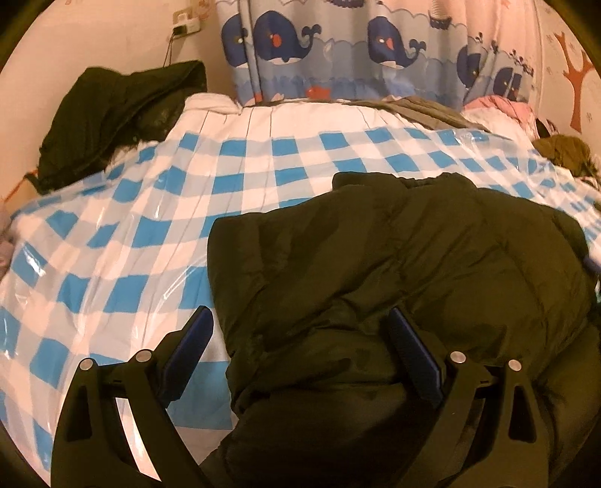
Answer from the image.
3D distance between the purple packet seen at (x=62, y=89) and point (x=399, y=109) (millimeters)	Not found
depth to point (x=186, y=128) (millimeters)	441
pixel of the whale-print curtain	(x=338, y=49)
